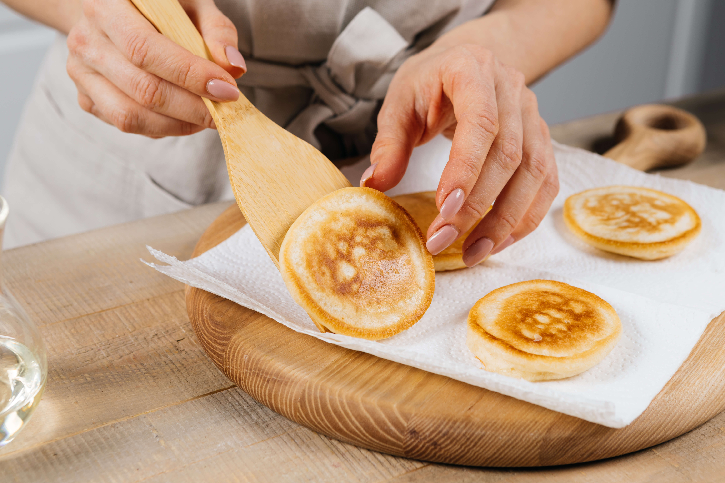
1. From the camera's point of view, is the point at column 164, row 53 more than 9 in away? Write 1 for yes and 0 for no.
1
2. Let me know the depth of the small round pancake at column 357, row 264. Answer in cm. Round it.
It's 43 cm away.
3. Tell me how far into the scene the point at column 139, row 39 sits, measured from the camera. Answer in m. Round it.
Maybe 0.44 m.
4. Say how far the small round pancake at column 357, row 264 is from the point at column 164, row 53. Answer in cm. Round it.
About 14 cm.
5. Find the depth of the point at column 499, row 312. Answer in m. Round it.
Looks like 0.43 m.
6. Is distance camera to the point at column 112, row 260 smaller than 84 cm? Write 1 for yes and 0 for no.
1
